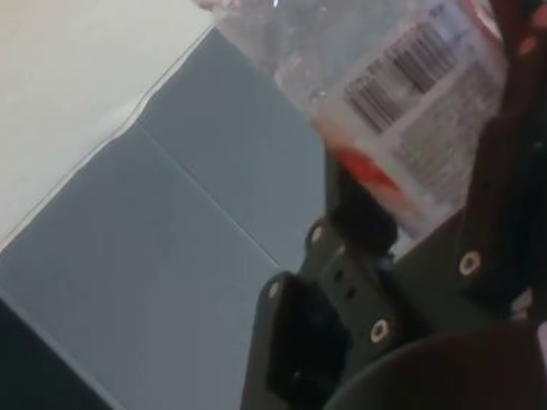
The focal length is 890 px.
How much is the distance from the surface at 305,150 to the surface at 213,321, in m? A rough figure will do.
Answer:
0.3
The surface at 2,219 is how far from the surface at 136,274, in m? A rough figure will do.
Answer:
0.8
depth check: the surface at 2,219 vs the surface at 305,150, which is farther
Answer:
surface at 305,150
Guess how far the surface at 143,385 is from the lens. [m] A rough figure will do.
Answer:
1.5
